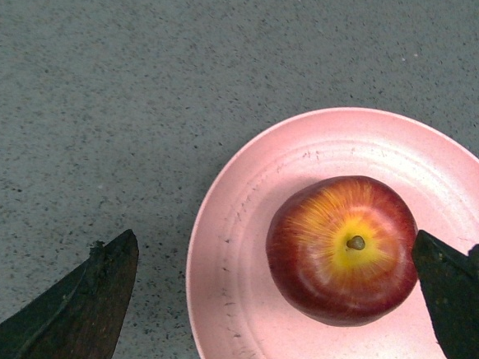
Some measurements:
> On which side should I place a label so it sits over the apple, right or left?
Right
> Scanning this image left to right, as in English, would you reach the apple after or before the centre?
After
